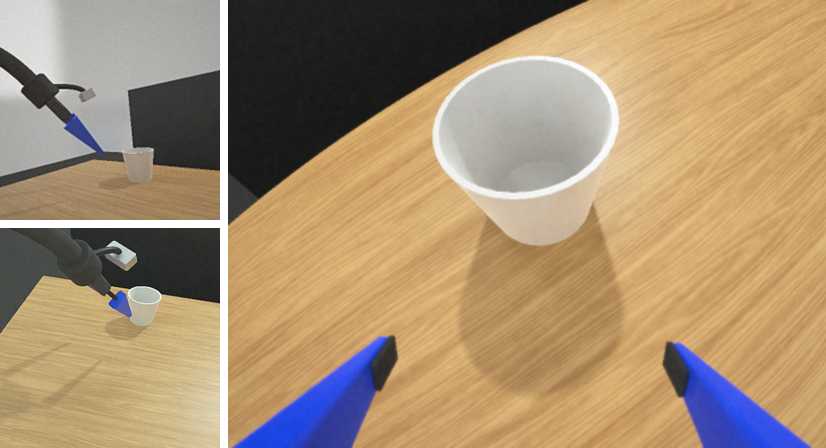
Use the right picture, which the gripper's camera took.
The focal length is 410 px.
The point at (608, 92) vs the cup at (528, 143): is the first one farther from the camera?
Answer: No.
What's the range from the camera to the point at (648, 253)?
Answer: Its depth is about 23.6 cm.
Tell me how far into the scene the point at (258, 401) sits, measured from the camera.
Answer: Estimated at 22.4 cm.
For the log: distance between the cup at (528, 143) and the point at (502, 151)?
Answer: 1.8 cm or so.
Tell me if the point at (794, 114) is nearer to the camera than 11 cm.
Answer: No.
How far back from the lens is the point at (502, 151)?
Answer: About 25.4 cm.
